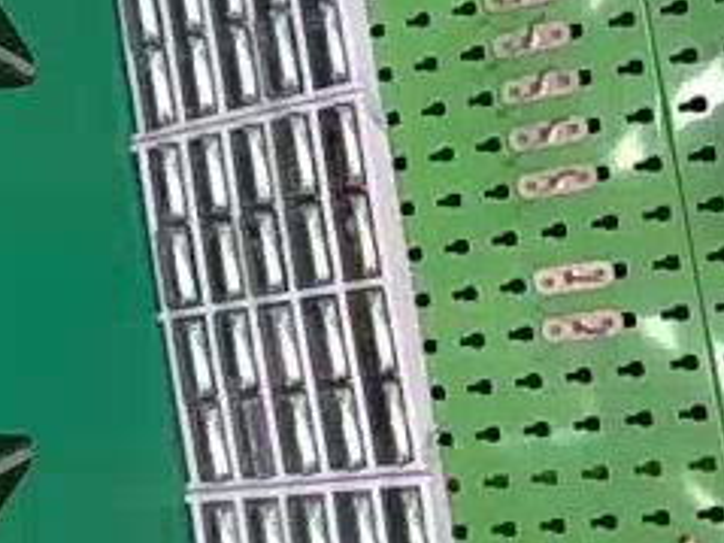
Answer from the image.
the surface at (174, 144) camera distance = 0.601 m.
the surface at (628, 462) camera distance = 0.677 m.
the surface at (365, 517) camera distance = 0.579 m.
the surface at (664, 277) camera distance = 0.669 m.
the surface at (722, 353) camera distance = 0.661 m.
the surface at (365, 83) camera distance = 0.598 m.
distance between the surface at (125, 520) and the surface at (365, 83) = 0.426 m.
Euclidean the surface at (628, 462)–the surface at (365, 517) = 0.284 m.
